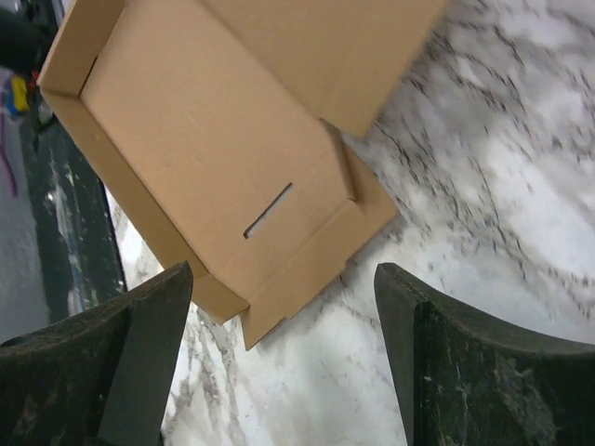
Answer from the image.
Of the spot at pixel column 397, row 347 and the box at column 205, row 140, the more distant from the viewpoint is the box at column 205, row 140.
Of the spot at pixel column 138, row 299 and the spot at pixel column 99, row 163, the more distant from the viewpoint is the spot at pixel column 99, row 163.
Of the spot at pixel column 476, row 326 and the spot at pixel column 442, row 113, the more distant from the viewpoint is the spot at pixel column 442, row 113.
